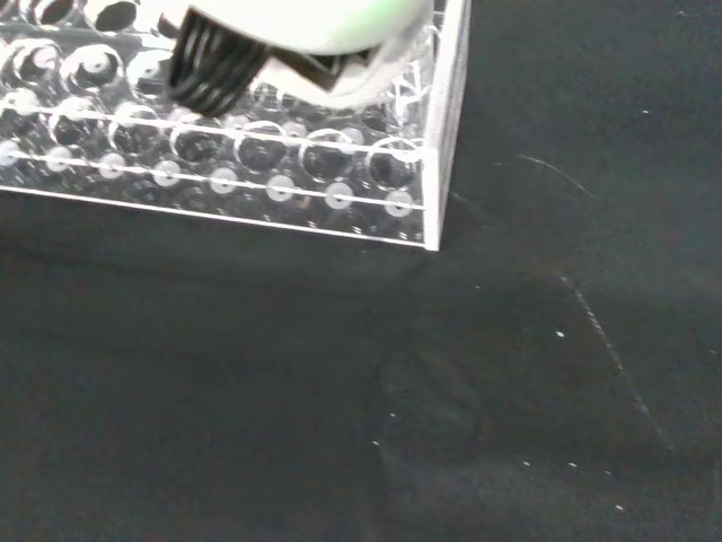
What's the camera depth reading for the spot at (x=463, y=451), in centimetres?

23.4

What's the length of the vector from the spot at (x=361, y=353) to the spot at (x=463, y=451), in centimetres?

4.9

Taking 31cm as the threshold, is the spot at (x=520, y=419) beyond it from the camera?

no

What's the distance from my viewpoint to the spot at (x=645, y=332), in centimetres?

24.3

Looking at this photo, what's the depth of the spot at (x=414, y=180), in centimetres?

26.4

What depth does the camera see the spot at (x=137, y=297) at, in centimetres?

26.4

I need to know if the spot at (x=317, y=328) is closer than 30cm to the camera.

yes

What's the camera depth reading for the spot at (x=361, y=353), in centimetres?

24.9

